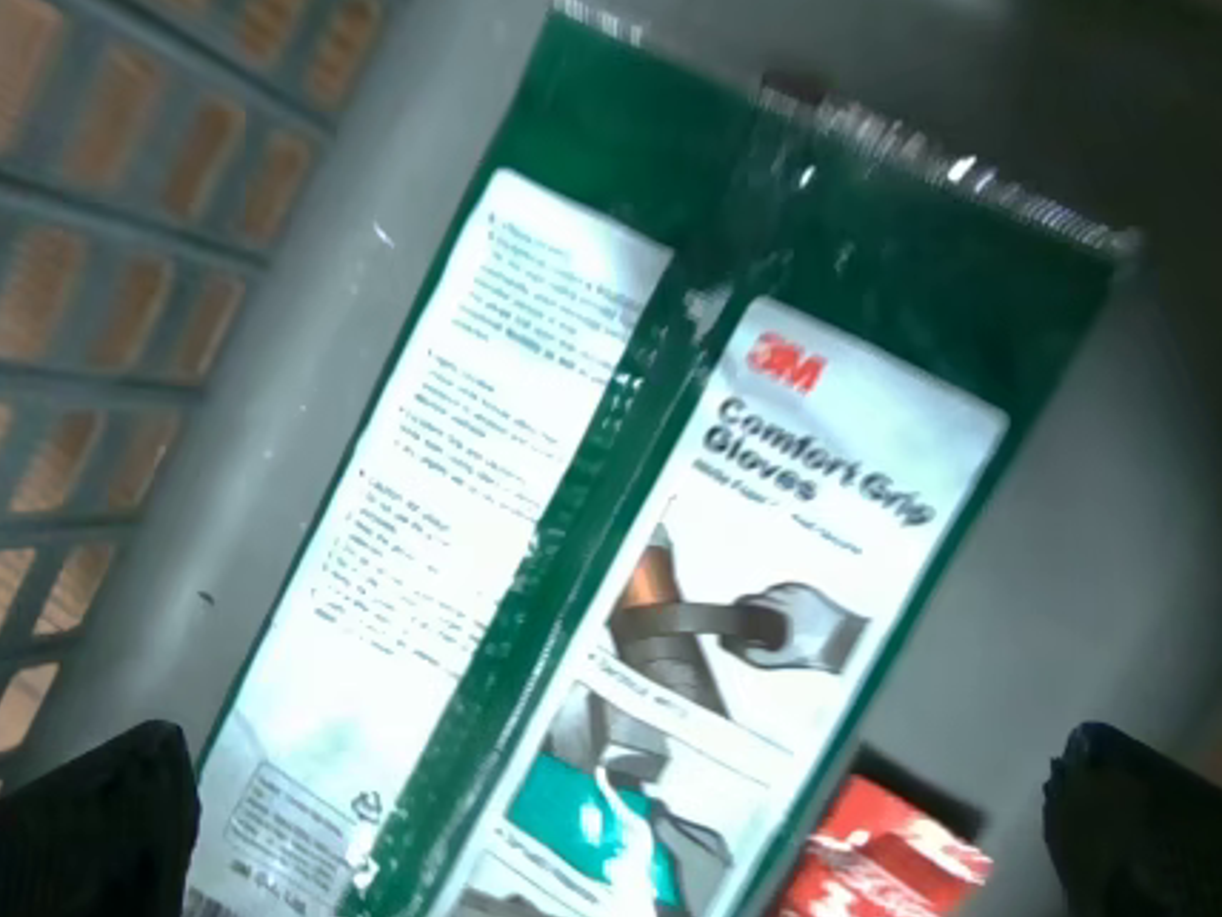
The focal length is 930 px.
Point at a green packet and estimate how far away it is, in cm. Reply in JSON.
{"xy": [755, 309], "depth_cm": 20.6}
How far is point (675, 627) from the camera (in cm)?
20.9
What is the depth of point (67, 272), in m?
0.17
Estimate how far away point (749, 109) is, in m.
0.21
